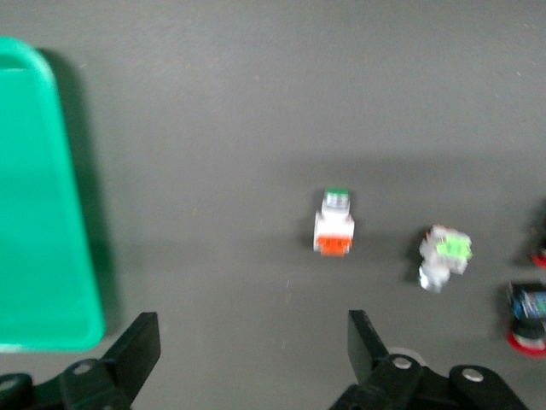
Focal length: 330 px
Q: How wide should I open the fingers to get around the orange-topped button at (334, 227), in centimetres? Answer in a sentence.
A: The real-world width of the orange-topped button at (334, 227) is close to 3.9 cm.
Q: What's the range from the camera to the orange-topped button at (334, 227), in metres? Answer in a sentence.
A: The camera sees the orange-topped button at (334, 227) at a depth of 0.329 m.
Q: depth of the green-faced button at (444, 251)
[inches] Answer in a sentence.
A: Measured from the camera, the green-faced button at (444, 251) is 13.1 in away.
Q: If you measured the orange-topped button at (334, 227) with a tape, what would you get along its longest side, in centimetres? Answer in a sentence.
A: Tip to tip, the orange-topped button at (334, 227) measures about 6.7 cm.
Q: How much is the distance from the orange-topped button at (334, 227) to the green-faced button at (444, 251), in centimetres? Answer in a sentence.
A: The orange-topped button at (334, 227) and the green-faced button at (444, 251) are 11.4 cm apart.
